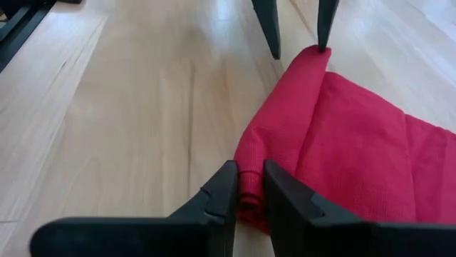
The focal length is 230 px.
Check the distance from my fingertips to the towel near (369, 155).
0.067 meters

